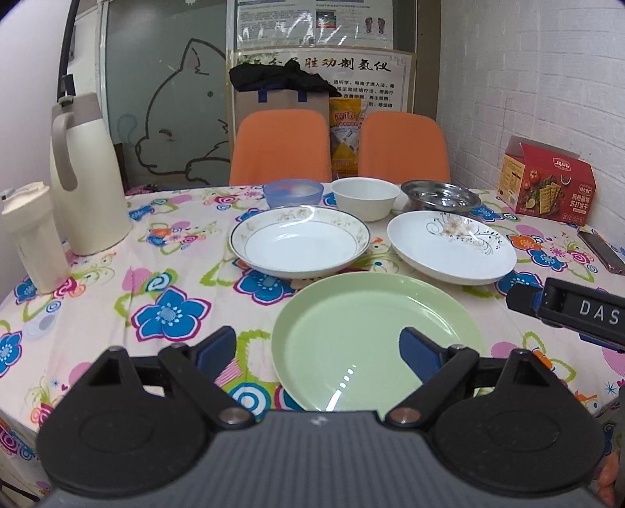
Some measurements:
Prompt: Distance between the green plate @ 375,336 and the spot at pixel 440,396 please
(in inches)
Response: 7.5 in

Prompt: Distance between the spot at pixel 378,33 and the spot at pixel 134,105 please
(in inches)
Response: 55.1 in

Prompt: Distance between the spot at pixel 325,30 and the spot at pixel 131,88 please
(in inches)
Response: 44.4 in

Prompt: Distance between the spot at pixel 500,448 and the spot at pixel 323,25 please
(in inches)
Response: 62.9 in

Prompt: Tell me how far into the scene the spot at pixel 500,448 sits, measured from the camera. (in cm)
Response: 4.2 cm

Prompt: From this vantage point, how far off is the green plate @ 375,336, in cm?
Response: 25.3 cm

